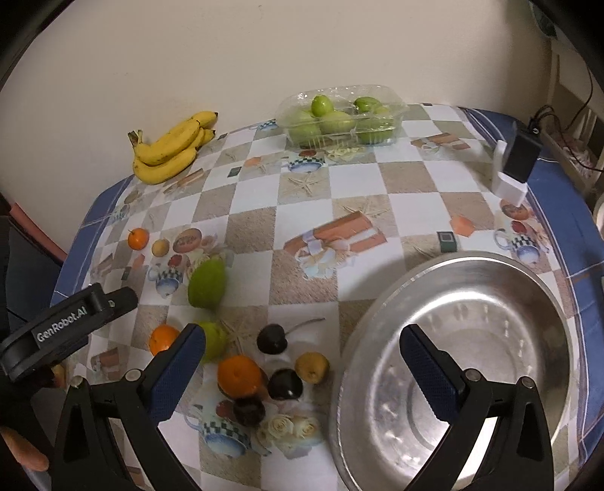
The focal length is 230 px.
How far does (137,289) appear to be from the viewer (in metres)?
0.275

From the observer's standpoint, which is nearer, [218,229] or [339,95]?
[218,229]

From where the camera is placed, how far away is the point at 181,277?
10.37 inches

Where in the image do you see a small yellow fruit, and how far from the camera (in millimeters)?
(312,365), 161 millimeters

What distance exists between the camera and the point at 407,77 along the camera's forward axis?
0.302 m

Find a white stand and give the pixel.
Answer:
[509, 187]

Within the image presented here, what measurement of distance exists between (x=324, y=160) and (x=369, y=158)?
63 mm

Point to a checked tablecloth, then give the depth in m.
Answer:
(376,173), 0.269 m

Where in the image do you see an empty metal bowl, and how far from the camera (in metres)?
[490,302], 0.159 metres

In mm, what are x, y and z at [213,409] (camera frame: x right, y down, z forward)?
(-84, 142, 175)

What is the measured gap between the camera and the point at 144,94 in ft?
1.053

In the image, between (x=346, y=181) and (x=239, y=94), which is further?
(x=239, y=94)

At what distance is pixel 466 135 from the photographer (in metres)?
0.275

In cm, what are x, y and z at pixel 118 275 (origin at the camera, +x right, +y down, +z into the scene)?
(-30.9, 2.7, 30.2)

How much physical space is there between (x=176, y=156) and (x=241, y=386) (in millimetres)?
425

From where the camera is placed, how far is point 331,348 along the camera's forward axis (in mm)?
185

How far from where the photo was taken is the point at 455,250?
0.639 feet

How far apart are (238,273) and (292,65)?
0.378 metres

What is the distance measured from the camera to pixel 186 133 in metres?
0.359

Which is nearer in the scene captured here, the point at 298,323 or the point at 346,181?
the point at 298,323

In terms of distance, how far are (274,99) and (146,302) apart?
421mm
